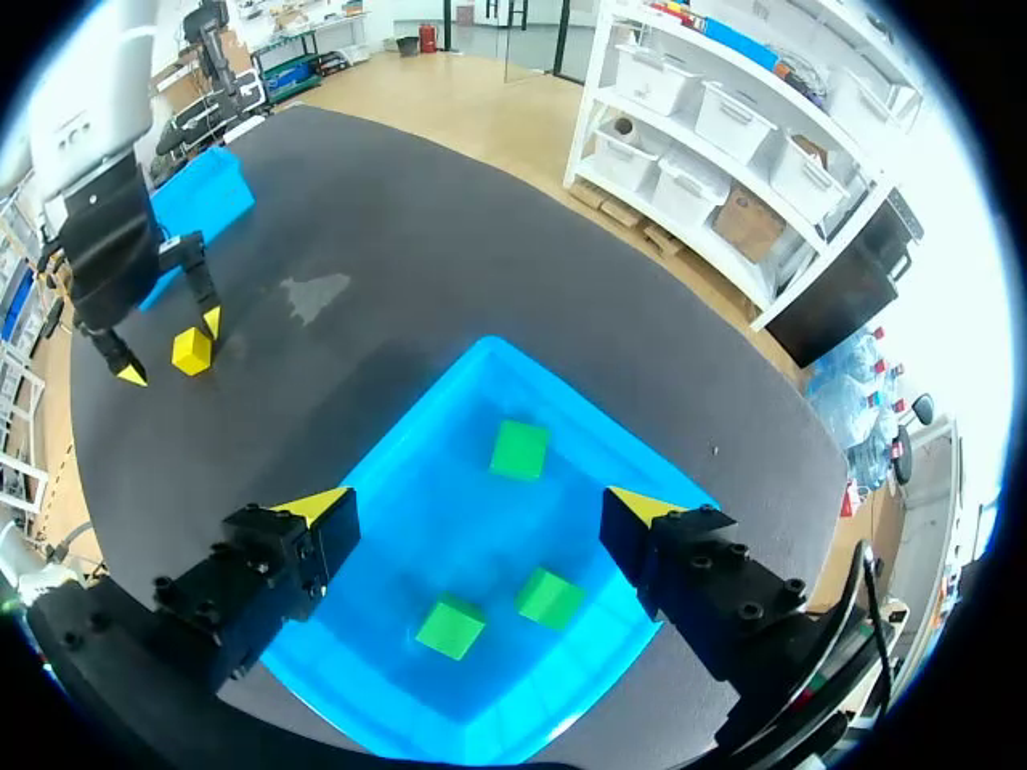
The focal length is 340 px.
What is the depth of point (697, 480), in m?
0.219
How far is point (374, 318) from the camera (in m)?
0.265
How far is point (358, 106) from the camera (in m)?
1.782
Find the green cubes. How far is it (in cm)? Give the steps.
Position in the image: (517, 451)
Edge pixels: (513, 477), (527, 424)
Size in the image = √((527 − 513)² + (477 − 424)²) = 55 px
Actual size ≈ 3.3 cm
Distance = focal length × actual size / size in the image = 340 × 3.3 / 55 = 20.4 cm
